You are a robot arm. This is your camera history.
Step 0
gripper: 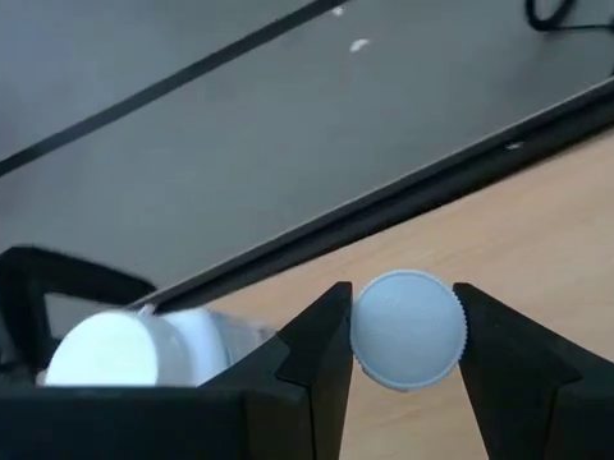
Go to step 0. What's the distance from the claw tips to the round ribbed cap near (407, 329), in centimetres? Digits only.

1.9

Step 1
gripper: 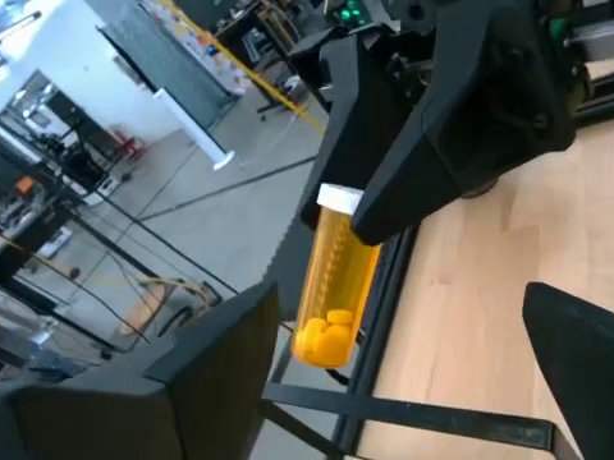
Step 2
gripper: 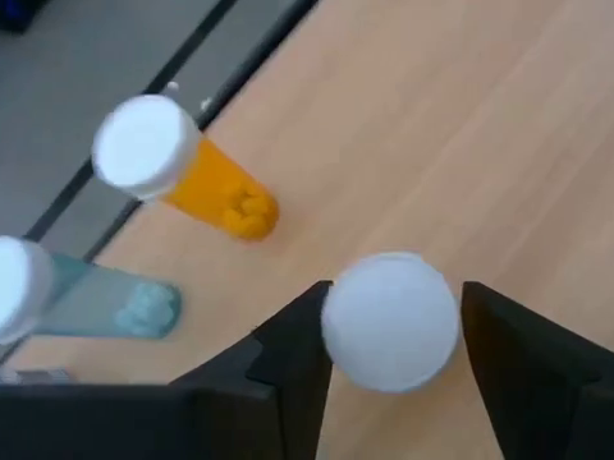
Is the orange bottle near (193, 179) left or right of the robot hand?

left

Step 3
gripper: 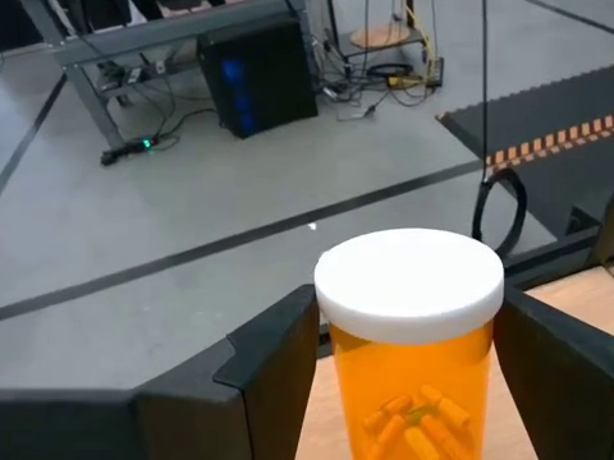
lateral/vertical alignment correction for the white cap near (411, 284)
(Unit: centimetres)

0.1 to the right and 1.3 up

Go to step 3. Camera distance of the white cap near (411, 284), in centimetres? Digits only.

9.2

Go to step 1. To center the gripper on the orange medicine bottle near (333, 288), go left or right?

left

